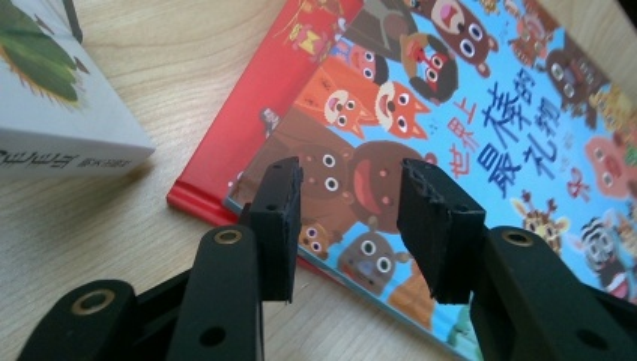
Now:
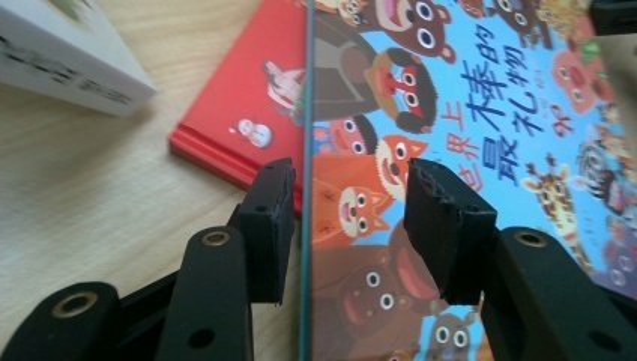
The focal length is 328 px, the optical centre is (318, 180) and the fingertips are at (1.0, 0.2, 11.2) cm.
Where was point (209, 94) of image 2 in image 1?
[206, 147]
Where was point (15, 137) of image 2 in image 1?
[15, 202]
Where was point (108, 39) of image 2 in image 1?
[105, 105]
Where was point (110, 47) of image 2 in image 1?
[106, 114]
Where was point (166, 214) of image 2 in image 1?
[165, 270]
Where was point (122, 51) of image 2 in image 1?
[118, 112]
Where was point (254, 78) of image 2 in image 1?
[252, 127]
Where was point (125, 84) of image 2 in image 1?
[124, 152]
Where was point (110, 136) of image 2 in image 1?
[108, 193]
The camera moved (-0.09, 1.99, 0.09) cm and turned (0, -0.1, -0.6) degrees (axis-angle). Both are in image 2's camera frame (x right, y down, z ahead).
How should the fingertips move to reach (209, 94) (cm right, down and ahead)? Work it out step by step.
Same point in image 1: (206, 147)
Lens distortion: small
Without the rotation = (206, 147) rotated by (0, 0.1, 0.6) degrees = (207, 146)
Parallax in y = 146 - 94 = 52 px
Pixels from centre = 146 - 180 = -34 px
Depth = (focal length * move down - pixels from centre * move ahead) / parallax = (328 * 1.99 - (-34) * 0.09) / 52 = (652.72 - (-3.06)) / 52 = 655.78 / 52 = 12.6 cm
Right of the camera = (x - centre x) * depth / focal length = (209 - 318) * 12.6 / 328 = -4.2 cm
Down from the camera = (y - centre y) * depth / focal length = (94 - 180) * 12.6 / 328 = -3.3 cm
Offset = (right, down, depth) - fingertips = (-4.2, -3.3, 12.6) - (1.0, 0.2, 11.2) = (-5.2, -3.5, 1.4) cm
Is that point where the fingertips would close? no
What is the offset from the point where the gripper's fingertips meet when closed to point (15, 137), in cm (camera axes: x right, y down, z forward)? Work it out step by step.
Same point in image 1: (15, 202)
Lens distortion: small
Without the rotation = (15, 202) rotated by (0, 0.1, 0.6) degrees = (16, 199)
Parallax in y = 199 - 137 = 62 px
Pixels from centre = 199 - 180 = 19 px
Depth = (focal length * move down - pixels from centre * move ahead) / parallax = (328 * 1.99 - 19 * 0.09) / 62 = (652.72 - 1.71) / 62 = 651.01 / 62 = 10.5 cm
Right of the camera = (x - centre x) * depth / focal length = (15 - 318) * 10.5 / 328 = -9.7 cm
Down from the camera = (y - centre y) * depth / focal length = (137 - 180) * 10.5 / 328 = -1.4 cm
Offset = (right, down, depth) - fingertips = (-9.7, -1.4, 10.5) - (1.0, 0.2, 11.2) = (-10.7, -1.6, -0.7) cm
Is that point where the fingertips would close? no
